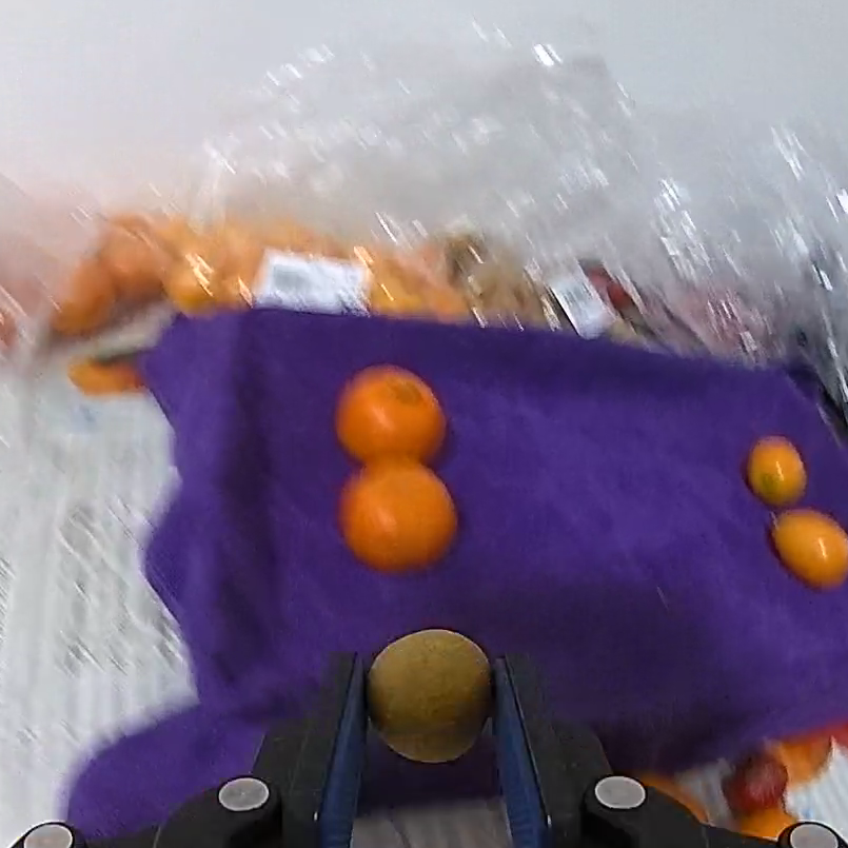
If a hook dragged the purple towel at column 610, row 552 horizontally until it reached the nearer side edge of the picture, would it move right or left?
right
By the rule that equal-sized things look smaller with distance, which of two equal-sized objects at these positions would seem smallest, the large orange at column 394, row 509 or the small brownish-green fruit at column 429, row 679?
the large orange
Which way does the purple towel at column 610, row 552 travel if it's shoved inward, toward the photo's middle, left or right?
left
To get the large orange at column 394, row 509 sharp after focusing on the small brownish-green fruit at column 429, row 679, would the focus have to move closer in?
no
